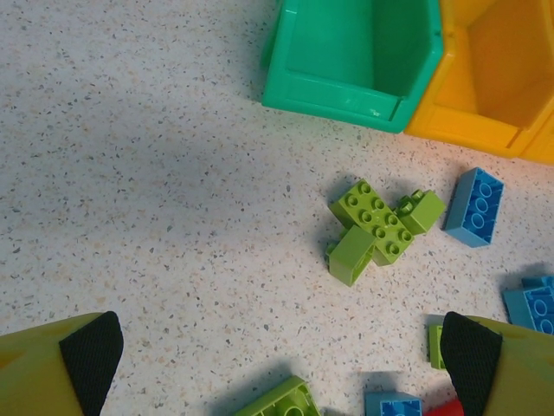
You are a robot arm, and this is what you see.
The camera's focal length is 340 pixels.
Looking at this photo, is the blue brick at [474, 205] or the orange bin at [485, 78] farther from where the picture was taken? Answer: It would be the orange bin.
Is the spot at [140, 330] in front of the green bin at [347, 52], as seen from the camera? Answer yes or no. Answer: yes
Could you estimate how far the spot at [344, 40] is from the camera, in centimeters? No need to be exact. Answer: Depth: 32 cm.
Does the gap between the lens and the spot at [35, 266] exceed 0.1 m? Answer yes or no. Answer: yes
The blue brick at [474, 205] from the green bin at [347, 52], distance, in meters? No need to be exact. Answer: 0.18 m or so.
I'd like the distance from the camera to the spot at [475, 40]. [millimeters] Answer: 364 mm, roughly.
